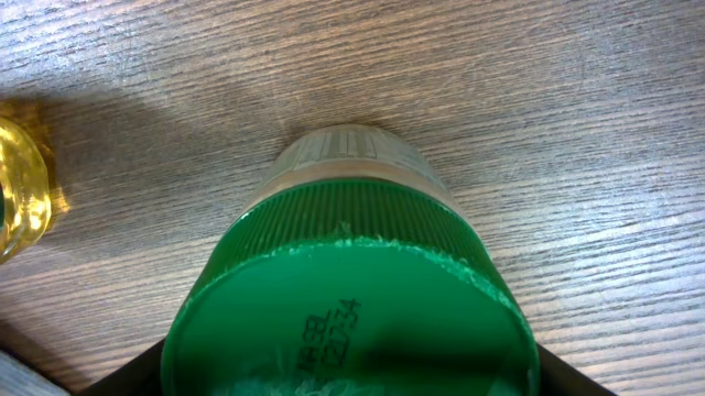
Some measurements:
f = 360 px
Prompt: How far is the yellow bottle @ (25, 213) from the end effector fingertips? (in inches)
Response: 4.8 in

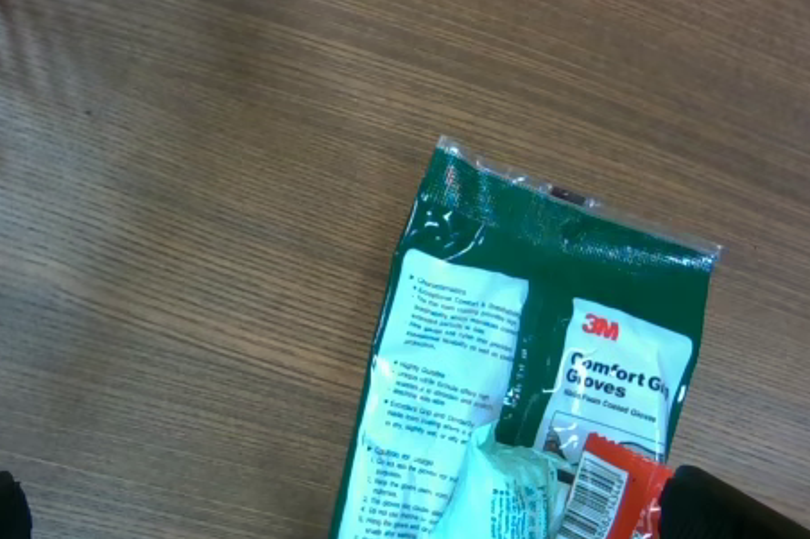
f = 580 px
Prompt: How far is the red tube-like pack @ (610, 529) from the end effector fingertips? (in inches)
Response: 5.1 in

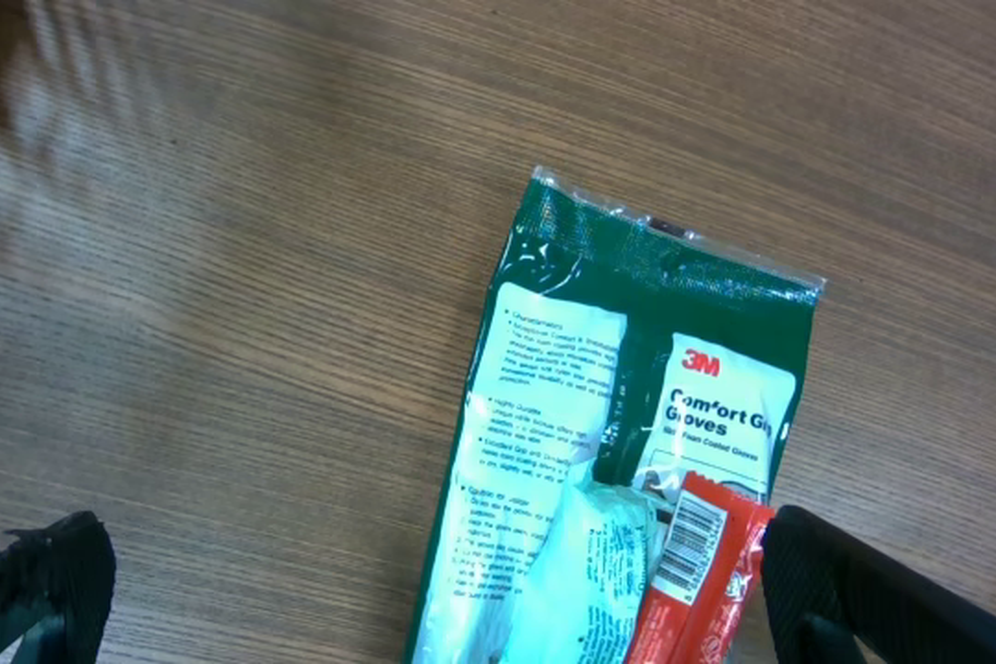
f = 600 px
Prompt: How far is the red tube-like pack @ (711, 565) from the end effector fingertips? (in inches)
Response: 5.1 in

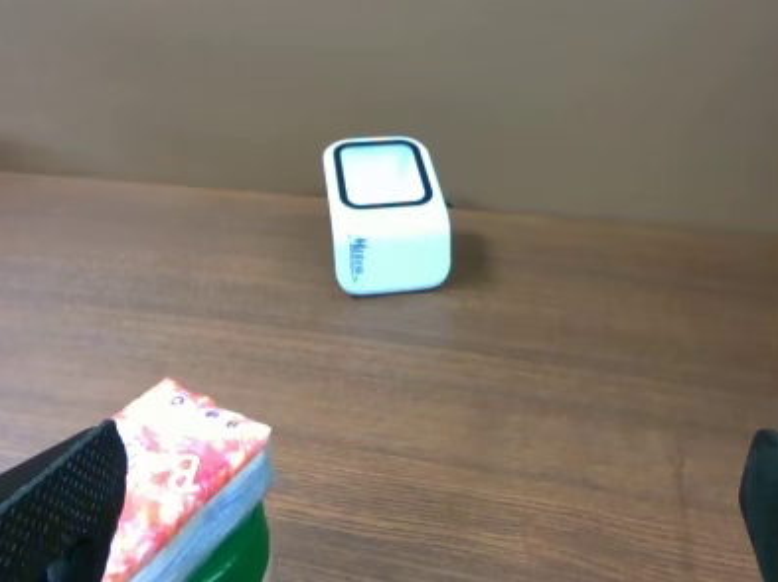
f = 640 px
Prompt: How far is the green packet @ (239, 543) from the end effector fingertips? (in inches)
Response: 5.1 in

